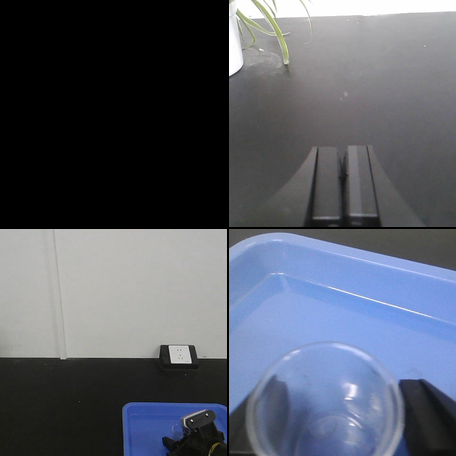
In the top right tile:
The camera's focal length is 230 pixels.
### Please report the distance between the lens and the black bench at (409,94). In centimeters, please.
The camera sees the black bench at (409,94) at a depth of 39.2 centimeters.

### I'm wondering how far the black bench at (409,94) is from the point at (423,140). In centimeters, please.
In the real scene, the point at (423,140) and the black bench at (409,94) are separated by 10.7 centimeters, point to point.

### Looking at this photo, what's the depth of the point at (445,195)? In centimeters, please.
From the lens, the point at (445,195) is about 24.5 centimeters away.

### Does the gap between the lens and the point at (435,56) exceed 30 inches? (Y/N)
N

